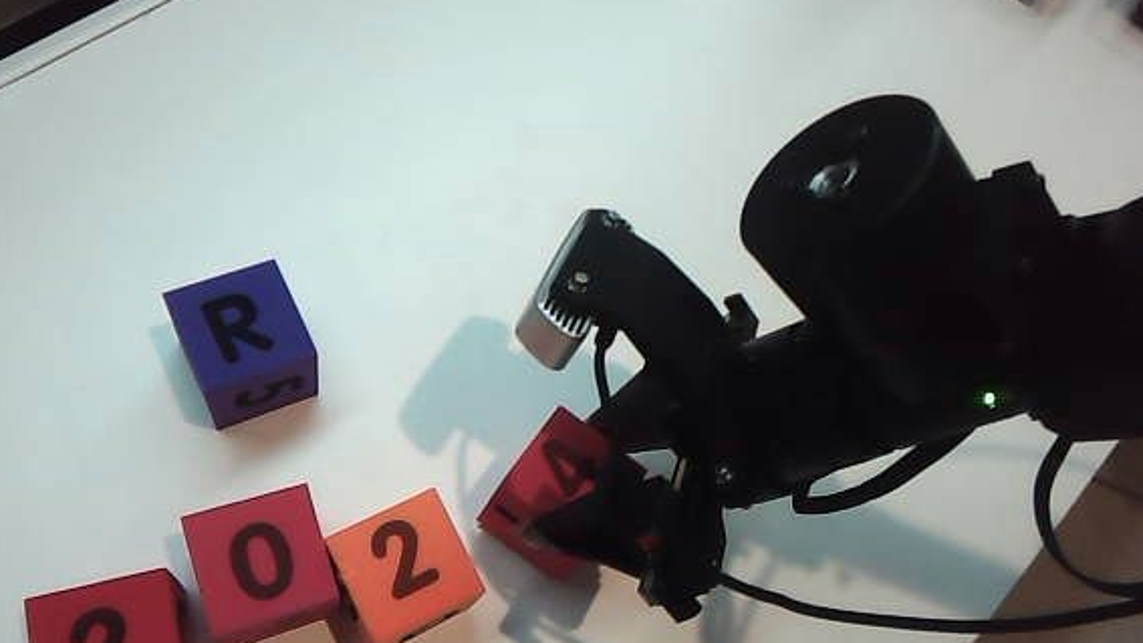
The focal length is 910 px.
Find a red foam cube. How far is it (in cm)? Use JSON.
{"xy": [551, 476], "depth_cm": 39.9}
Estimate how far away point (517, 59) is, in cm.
54.5
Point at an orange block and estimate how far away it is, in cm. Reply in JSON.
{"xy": [408, 573], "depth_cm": 37.8}
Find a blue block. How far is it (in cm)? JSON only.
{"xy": [236, 321], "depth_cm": 40.0}
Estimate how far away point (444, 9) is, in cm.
54.6
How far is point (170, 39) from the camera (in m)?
0.500
